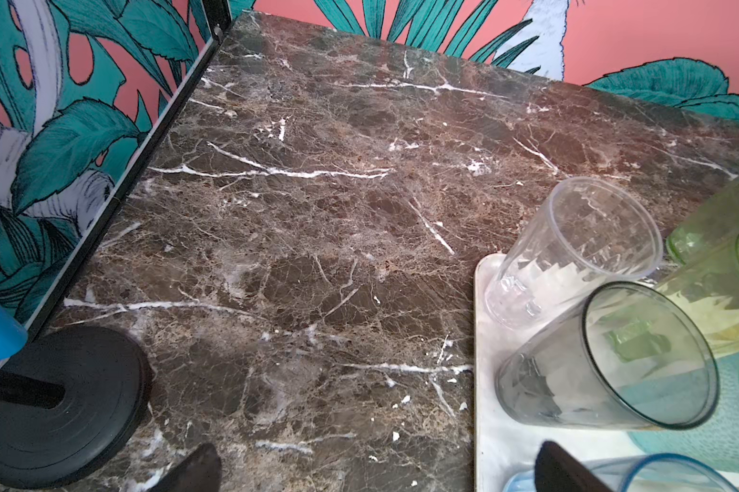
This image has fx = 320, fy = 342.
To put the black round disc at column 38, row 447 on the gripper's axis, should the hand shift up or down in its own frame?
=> Down.
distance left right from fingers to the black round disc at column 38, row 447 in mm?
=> Left: 245 millimeters.
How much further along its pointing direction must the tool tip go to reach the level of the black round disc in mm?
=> 94 millimeters.
